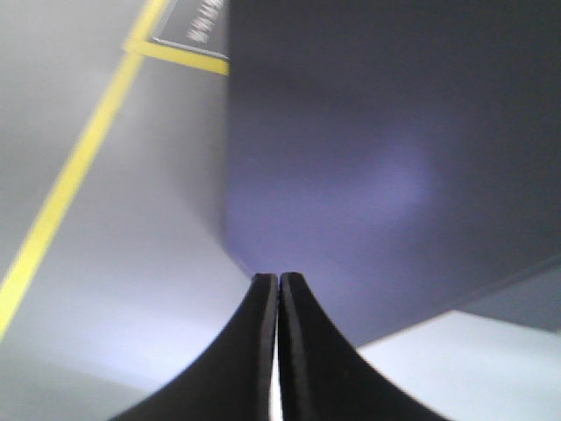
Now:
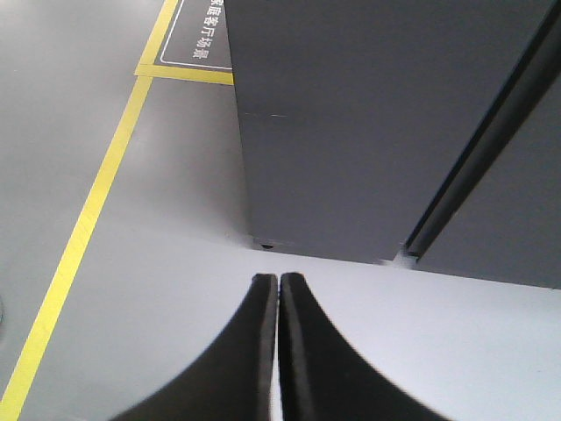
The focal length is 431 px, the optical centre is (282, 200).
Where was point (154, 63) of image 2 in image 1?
[145, 39]
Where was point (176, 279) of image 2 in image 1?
[145, 285]
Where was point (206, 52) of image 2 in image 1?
[204, 35]
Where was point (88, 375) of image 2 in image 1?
[41, 380]
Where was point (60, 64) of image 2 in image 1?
[41, 26]
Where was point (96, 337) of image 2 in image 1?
[53, 339]
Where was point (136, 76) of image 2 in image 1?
[123, 52]
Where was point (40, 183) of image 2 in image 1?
[7, 160]
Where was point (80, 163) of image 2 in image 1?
[52, 143]
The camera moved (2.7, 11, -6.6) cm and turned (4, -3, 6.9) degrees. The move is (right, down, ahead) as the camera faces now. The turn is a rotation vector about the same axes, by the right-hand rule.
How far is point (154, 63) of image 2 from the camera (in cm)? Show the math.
Same point in image 1: (145, 39)
Lens distortion: small
With the camera's turn undone = (145, 39) rotated by (-4, 3, -6.9) degrees = (156, 90)
Disparity in y = 90 - 63 = 27 px
Pixels from centre = 90 - 200 = -110 px
Depth = (focal length × move down - pixels from centre × move ahead) / disparity = (431 × 11 - (-110) × (-6.6)) / 27 = (4741 - 726) / 27 = 4015 / 27 = 148.7 cm
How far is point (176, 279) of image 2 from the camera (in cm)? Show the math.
Same point in image 1: (145, 285)
Lens distortion: small
With the camera's turn undone = (145, 285) rotated by (-4, 3, -6.9) degrees = (180, 330)
Disparity in y = 330 - 279 = 51 px
Pixels from centre = 330 - 200 = 130 px
Depth = (focal length × move down - pixels from centre × move ahead) / disparity = (431 × 11 - 130 × (-6.6)) / 51 = (4741 - (-858)) / 51 = 5599 / 51 = 109.8 cm
